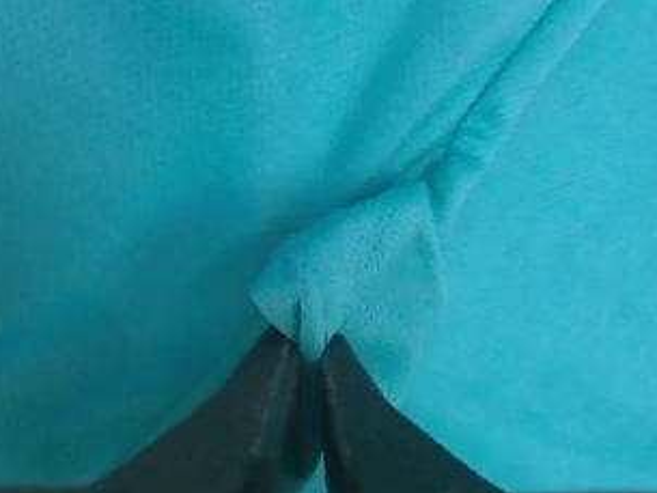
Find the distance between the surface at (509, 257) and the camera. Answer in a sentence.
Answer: The surface at (509, 257) sits about 18.7cm away.
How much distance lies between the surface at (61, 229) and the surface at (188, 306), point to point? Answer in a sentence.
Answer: That's roughly 2.8cm.
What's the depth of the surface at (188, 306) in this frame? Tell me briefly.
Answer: 16.0cm.
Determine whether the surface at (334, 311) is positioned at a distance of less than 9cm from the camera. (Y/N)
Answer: N
